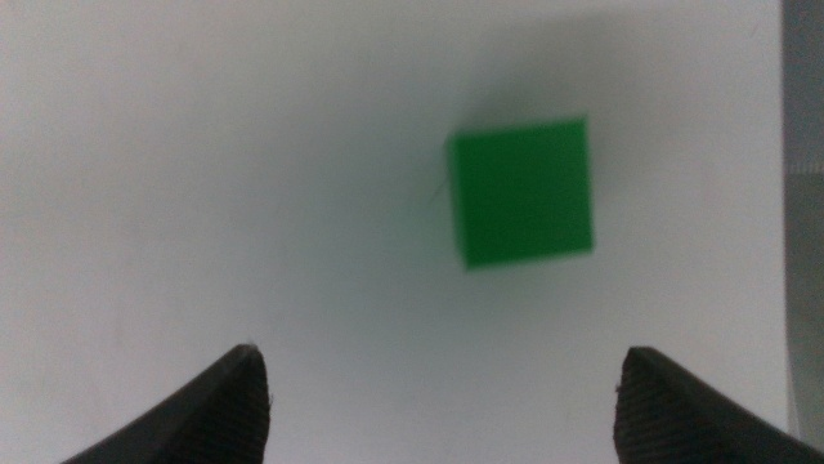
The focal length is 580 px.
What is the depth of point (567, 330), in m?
0.269
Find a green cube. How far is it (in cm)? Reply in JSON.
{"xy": [522, 191], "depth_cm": 21.1}
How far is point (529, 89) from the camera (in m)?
0.257
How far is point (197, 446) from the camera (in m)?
0.085
